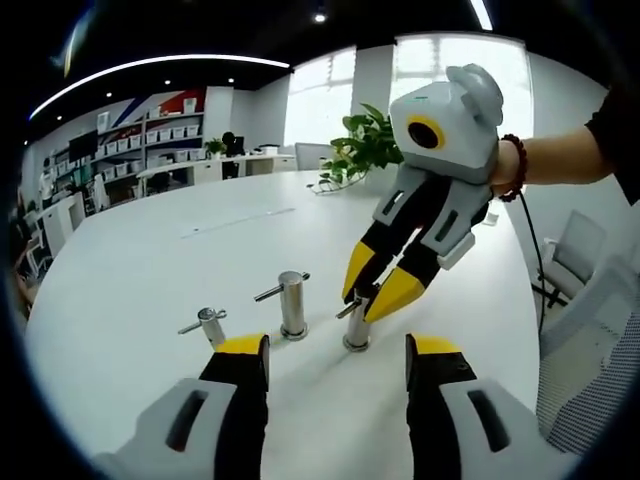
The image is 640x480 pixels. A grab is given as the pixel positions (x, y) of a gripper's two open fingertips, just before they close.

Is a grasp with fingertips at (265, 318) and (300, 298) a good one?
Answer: No

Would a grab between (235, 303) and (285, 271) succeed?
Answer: No

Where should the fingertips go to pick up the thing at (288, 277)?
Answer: [[254, 330], [310, 290]]

